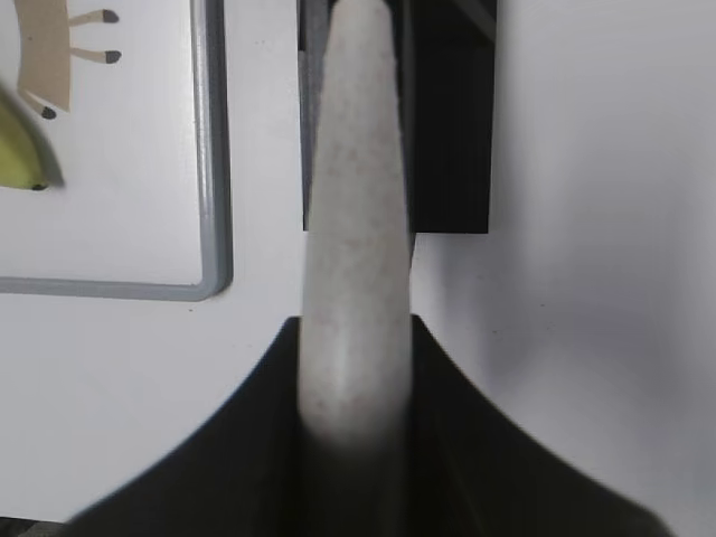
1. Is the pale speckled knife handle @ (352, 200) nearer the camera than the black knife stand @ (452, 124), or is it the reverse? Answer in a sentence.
Between the pale speckled knife handle @ (352, 200) and the black knife stand @ (452, 124), the one more in the foreground is the pale speckled knife handle.
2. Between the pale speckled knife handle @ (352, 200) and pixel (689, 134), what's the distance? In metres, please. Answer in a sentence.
The distance of the pale speckled knife handle @ (352, 200) from pixel (689, 134) is about 0.184 metres.
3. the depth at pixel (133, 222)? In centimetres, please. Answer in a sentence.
From the viewpoint of this photo, pixel (133, 222) is 24.2 centimetres away.
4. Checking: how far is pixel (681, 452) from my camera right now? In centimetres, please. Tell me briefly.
Pixel (681, 452) sits 23.9 centimetres from the camera.
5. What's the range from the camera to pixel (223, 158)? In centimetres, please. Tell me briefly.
The distance between the lens and pixel (223, 158) is 23.6 centimetres.
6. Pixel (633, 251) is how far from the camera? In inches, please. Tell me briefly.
Along the camera's viewing axis, pixel (633, 251) is 8.8 inches out.
